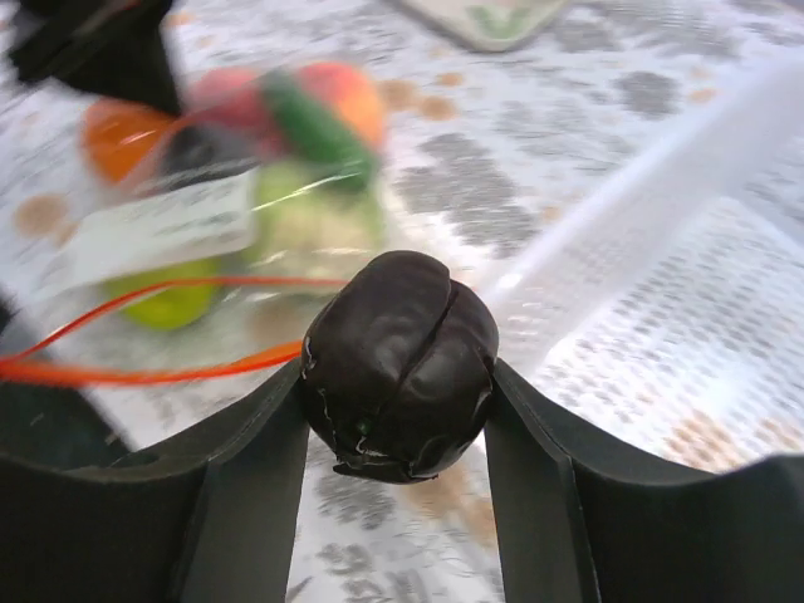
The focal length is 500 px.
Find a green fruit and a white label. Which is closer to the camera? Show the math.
Green fruit: at (168, 310), depth: about 30.0 cm
White label: at (202, 220), depth: about 26.5 cm
Depths: 26.5 < 30.0
Closer: white label
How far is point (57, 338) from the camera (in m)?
0.335
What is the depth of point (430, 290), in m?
0.134
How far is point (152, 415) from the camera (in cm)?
31.5
